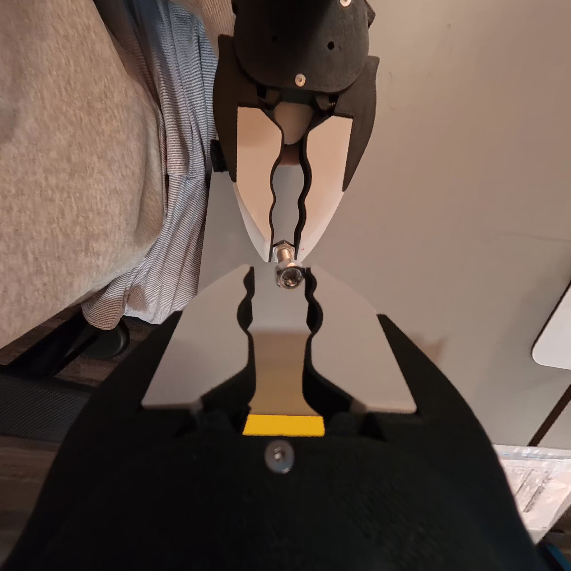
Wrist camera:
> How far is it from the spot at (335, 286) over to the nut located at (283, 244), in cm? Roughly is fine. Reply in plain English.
Measured in 3D, the distance from the spot at (335, 286) to the nut located at (283, 244) is 7 centimetres.
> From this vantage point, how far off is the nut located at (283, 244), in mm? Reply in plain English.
The depth of the nut located at (283, 244) is 172 millimetres.
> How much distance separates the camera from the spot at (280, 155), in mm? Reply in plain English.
From the lens, the spot at (280, 155) is about 153 millimetres away.
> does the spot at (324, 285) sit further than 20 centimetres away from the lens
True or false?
False
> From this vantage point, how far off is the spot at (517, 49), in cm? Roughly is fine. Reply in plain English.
The camera is separated from the spot at (517, 49) by 25 centimetres.
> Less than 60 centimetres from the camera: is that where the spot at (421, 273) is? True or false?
True
